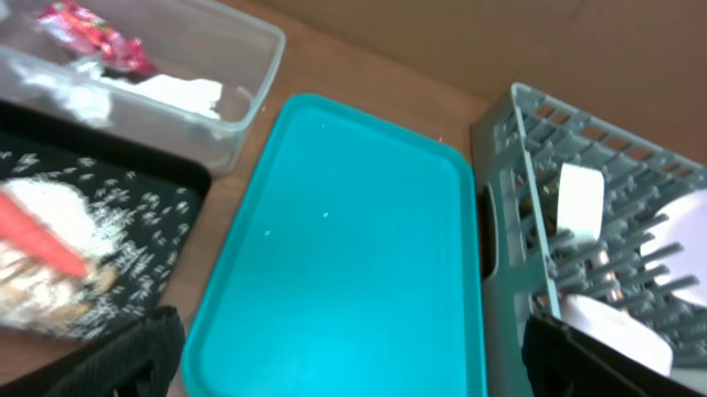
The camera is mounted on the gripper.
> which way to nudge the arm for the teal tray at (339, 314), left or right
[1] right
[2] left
[2] left
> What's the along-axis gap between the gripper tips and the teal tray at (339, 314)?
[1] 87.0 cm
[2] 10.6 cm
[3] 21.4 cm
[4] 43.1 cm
[3] 21.4 cm
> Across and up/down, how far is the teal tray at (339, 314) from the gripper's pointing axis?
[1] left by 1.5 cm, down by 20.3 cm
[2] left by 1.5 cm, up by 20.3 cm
[1] left by 1.5 cm, down by 20.3 cm
